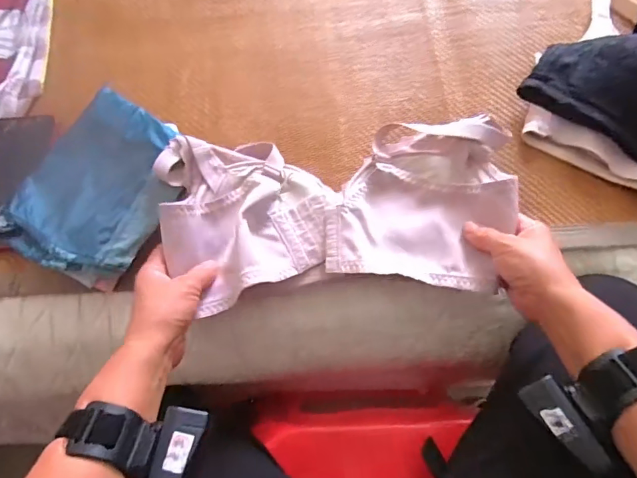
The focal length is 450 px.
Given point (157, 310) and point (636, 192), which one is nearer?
point (157, 310)

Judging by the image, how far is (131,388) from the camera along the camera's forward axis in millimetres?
326

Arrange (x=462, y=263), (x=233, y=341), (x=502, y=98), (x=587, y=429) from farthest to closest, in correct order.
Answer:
(x=502, y=98) > (x=233, y=341) > (x=462, y=263) > (x=587, y=429)

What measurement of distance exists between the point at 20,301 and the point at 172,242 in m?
0.182

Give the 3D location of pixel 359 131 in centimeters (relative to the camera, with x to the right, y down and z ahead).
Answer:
(4.8, -12.4, 52.2)

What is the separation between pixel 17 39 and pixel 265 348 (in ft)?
1.593

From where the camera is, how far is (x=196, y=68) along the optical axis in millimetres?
558

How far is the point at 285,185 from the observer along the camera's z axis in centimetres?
48.0

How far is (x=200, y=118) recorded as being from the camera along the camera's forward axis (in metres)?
0.526

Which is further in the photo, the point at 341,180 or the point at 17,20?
the point at 17,20

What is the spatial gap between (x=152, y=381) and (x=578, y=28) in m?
0.605

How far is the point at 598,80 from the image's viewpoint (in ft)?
1.582

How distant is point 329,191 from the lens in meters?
0.481

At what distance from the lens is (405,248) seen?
444 millimetres

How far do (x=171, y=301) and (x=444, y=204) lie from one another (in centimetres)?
27.5

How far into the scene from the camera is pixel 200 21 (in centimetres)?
57.6

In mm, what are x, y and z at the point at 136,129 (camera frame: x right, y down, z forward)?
(-186, -112, 463)

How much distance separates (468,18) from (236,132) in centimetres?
32.2

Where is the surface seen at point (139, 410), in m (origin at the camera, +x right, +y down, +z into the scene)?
(-0.131, 0.126, 0.332)

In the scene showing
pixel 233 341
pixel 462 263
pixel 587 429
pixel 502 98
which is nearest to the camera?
pixel 587 429

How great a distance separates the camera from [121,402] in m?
0.317

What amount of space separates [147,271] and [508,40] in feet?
1.620
